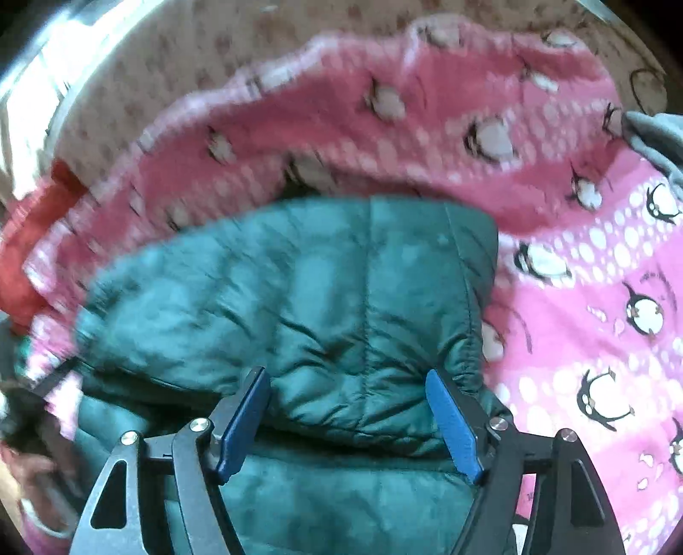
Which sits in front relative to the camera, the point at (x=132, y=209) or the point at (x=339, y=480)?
the point at (x=339, y=480)

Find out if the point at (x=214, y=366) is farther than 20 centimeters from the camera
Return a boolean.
false

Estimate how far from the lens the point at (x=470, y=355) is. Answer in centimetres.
about 11.7 centimeters

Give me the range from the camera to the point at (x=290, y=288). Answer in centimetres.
about 14.7 centimeters

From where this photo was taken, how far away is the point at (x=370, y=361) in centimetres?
about 12.0 centimeters

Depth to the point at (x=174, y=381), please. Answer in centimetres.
about 12.0 centimeters

